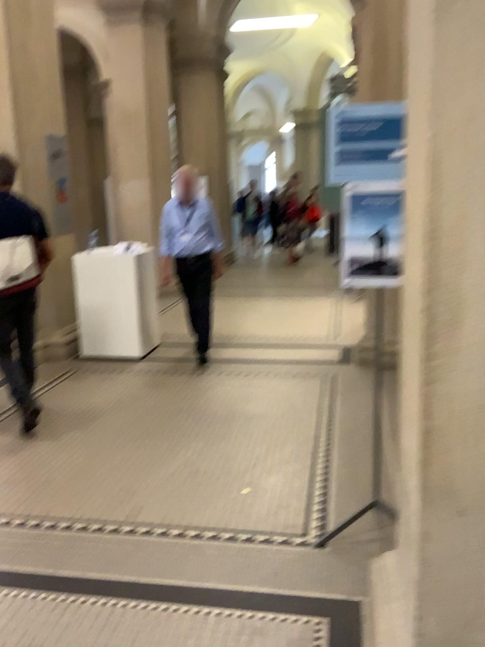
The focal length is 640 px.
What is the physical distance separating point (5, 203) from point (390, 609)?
11.0 feet

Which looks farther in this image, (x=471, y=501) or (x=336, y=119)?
(x=336, y=119)

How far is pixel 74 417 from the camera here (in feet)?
14.5

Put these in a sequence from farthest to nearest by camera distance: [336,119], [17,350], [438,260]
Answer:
1. [17,350]
2. [336,119]
3. [438,260]

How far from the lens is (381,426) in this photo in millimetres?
4023

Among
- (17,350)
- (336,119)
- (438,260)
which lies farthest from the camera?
(17,350)

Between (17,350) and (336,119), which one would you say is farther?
(17,350)

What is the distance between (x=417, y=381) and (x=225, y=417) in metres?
2.90

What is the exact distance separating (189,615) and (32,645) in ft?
1.78

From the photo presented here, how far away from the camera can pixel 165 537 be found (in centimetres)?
282

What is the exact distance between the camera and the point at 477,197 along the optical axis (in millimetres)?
1352

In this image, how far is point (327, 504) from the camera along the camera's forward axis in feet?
10.1

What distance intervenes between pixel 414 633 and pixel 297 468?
194 cm

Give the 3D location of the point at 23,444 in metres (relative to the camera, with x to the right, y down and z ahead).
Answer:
(-1.36, 0.75, 3.95)

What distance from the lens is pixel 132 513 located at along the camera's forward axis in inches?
120

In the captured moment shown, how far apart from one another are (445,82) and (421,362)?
24.6 inches

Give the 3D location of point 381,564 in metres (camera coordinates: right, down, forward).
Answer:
(0.46, 0.80, 2.14)

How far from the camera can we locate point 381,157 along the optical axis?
2570mm

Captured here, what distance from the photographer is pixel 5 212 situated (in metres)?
4.08

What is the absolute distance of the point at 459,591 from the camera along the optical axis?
154cm

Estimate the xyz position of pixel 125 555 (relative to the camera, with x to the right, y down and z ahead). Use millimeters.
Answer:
(-490, 974, 2684)

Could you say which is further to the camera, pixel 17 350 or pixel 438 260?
pixel 17 350

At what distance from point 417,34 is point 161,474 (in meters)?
2.67
